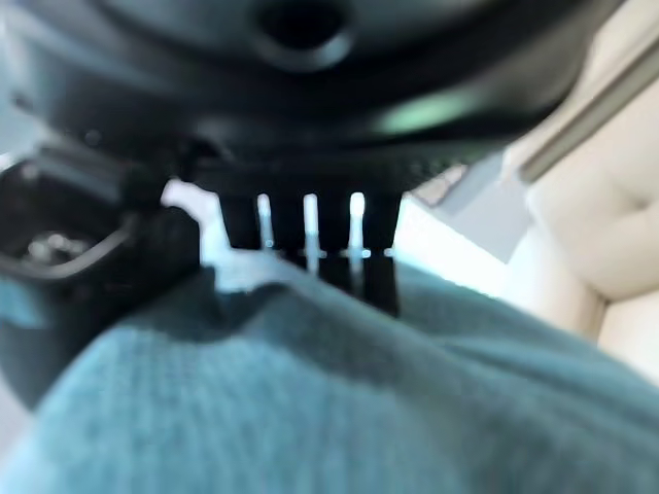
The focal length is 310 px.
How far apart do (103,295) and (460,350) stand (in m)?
0.079

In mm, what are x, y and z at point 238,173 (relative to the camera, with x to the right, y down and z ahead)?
(-22, -21, 76)

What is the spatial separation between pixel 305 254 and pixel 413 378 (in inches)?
2.37

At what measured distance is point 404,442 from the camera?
5.4cm

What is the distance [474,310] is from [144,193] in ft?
0.306

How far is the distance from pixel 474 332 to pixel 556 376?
21 mm

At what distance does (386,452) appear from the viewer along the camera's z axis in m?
0.053

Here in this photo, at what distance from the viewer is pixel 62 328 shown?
0.061 m

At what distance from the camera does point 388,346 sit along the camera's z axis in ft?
0.235

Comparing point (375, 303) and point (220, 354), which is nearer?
point (220, 354)

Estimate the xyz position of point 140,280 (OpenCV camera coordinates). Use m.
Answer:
(-0.041, 0.005, 0.067)

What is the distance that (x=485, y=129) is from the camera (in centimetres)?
6.1

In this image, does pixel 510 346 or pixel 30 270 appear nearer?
pixel 30 270

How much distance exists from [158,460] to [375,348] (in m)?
0.045

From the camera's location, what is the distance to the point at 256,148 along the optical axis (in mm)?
63

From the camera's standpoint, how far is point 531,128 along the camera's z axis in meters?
0.064

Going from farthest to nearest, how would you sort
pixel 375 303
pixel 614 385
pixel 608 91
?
1. pixel 608 91
2. pixel 375 303
3. pixel 614 385

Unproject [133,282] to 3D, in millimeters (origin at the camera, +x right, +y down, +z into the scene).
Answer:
(-41, 5, 65)

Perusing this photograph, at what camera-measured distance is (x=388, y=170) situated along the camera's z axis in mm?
77

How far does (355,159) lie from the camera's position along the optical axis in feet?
0.232

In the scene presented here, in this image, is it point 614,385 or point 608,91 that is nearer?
point 614,385

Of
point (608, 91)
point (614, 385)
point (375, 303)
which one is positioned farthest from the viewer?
point (608, 91)
